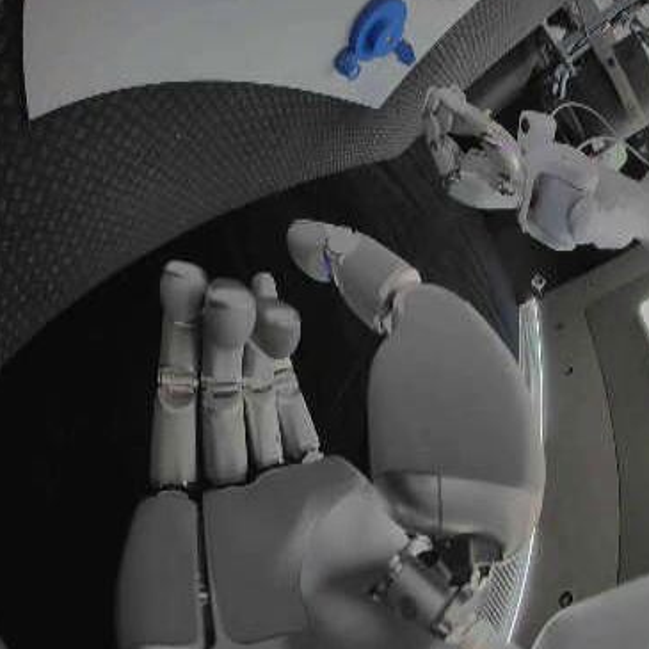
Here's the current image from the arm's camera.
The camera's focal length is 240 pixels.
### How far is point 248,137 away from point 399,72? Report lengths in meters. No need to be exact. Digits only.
0.22

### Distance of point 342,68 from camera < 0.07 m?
no

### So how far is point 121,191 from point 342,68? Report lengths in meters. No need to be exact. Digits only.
0.20

